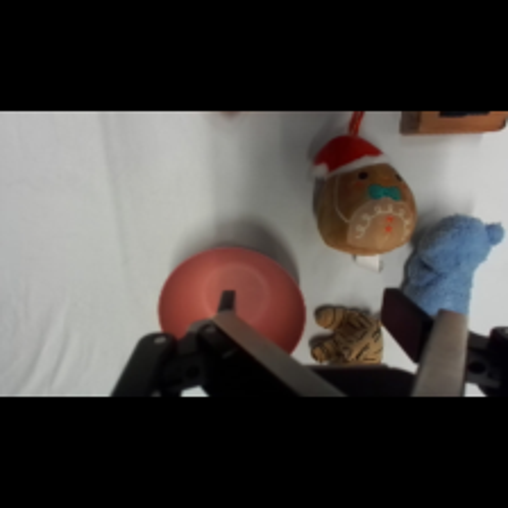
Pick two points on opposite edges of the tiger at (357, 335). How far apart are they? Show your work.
Physical size ≈ 9.4 cm
Opposite edges: (314, 335), (382, 335)
Size in pixels = 382 - 314 = 68 px
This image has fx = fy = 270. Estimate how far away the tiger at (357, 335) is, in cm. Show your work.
Distance from the camera = focal length × physical size / size in pixels = 270 × 9.4 / 68 = 37.3 cm
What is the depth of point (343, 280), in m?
0.37
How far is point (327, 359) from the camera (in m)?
0.38
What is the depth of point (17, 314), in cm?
40.2
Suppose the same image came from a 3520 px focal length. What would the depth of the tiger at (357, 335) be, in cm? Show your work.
Distance from the camera = focal length × physical size / size in pixels = 3520 × 9.4 / 68 = 486.6 cm
